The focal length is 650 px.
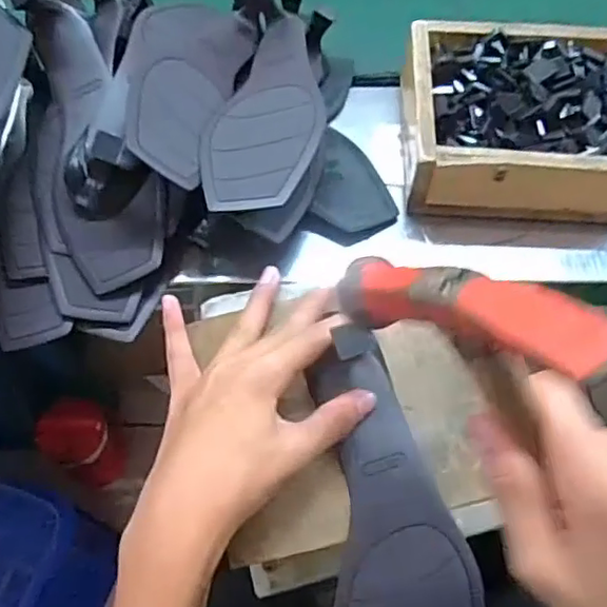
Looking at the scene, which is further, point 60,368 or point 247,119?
point 60,368

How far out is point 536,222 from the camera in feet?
1.61

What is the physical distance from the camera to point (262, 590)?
0.49m

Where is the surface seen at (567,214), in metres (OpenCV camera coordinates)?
(0.196, -0.066, 0.481)

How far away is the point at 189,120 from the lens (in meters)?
0.45

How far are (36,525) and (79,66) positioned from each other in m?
0.69

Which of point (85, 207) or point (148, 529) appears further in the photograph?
point (85, 207)

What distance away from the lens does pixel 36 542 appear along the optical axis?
2.965 ft

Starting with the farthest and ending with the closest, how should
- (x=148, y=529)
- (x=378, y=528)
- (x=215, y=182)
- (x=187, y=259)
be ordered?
(x=187, y=259) → (x=215, y=182) → (x=378, y=528) → (x=148, y=529)

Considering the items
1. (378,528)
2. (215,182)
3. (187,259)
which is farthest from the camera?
(187,259)

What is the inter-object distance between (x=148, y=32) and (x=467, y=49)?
0.25m

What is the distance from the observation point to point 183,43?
1.653 feet

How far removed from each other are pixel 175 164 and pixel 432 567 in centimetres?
29.1

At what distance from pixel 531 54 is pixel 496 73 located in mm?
38

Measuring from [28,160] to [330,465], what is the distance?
32.2 centimetres

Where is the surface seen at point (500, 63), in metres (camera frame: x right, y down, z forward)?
(0.152, -0.186, 0.500)

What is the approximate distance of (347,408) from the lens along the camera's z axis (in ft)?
1.21

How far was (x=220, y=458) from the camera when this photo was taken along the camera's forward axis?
1.057 ft

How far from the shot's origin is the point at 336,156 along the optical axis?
0.52m

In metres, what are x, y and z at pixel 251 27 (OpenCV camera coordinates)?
(-0.046, -0.240, 0.559)

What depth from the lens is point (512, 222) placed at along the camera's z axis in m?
0.49

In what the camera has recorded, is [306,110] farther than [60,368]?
No

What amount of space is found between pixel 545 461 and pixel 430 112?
0.965 feet
